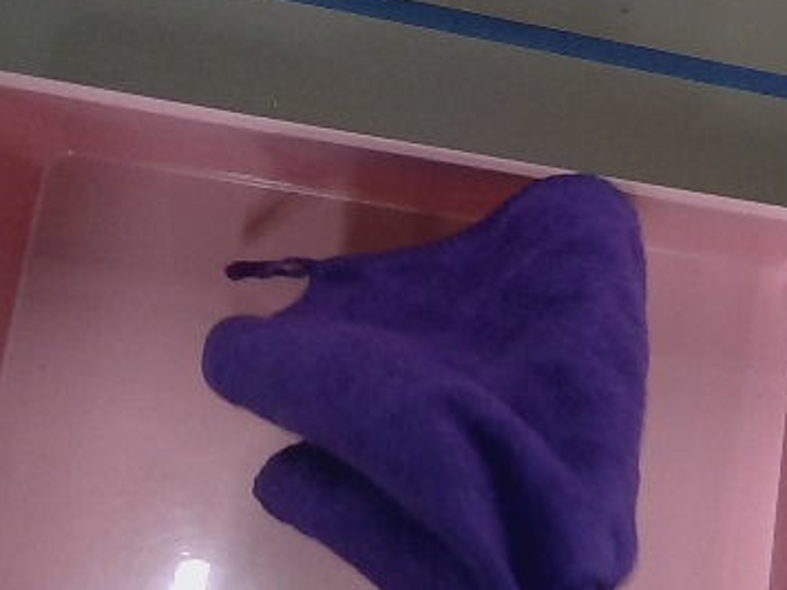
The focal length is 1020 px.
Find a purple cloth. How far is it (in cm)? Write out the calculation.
Pixel: (456, 378)
Edges: (286, 426), (639, 426)
Apparent span = 639 - 286 = 353 px
Actual span ~ 9.2 cm
Distance = focal length * actual span / apparent span = 1020 * 9.2 / 353 = 26.6 cm
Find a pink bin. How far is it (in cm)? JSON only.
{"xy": [43, 513], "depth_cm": 36.2}
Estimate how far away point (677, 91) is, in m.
0.43
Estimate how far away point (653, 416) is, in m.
0.41
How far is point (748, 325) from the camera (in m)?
0.42
